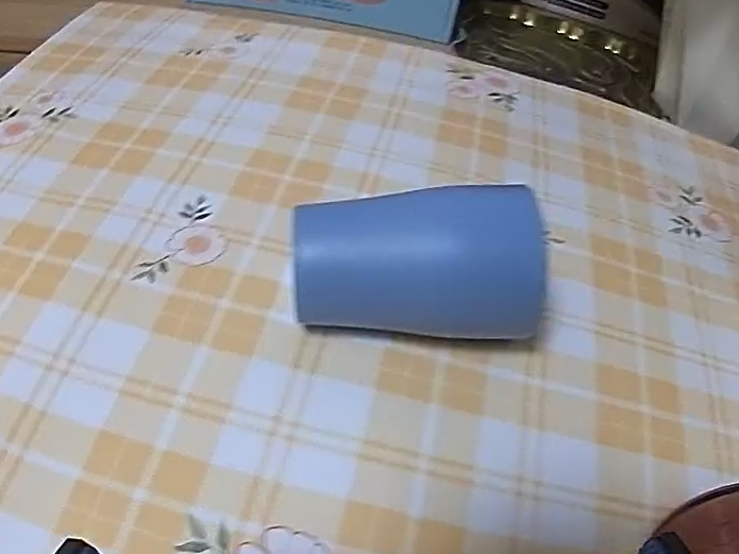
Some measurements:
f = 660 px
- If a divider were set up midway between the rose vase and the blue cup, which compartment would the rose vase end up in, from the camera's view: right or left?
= right
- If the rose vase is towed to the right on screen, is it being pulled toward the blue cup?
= no
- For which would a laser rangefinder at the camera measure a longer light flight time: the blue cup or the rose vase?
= the rose vase
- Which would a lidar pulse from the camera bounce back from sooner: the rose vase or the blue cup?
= the blue cup
